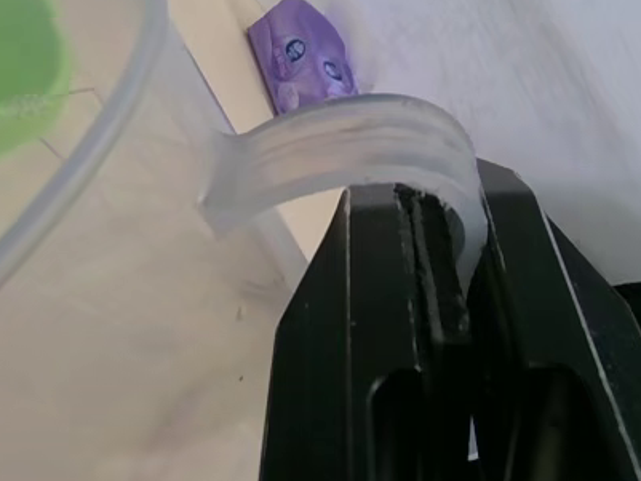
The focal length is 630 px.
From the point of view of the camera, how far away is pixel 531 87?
2.260 feet

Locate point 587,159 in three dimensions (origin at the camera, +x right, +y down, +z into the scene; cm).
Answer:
(32.2, -9.8, 72.5)

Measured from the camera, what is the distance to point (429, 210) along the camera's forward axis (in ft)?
0.23

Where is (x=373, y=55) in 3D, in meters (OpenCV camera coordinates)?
(0.060, -0.211, 0.697)

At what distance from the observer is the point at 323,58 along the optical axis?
0.58 meters

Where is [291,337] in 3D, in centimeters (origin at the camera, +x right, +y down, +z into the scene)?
(-0.3, 0.9, 6.3)

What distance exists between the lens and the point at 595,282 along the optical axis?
0.204ft

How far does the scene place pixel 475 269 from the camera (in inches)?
2.63

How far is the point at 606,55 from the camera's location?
65.3 centimetres

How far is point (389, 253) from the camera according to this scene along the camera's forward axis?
0.06 meters

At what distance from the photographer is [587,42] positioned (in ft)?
2.13

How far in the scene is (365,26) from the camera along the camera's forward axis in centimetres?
68.0
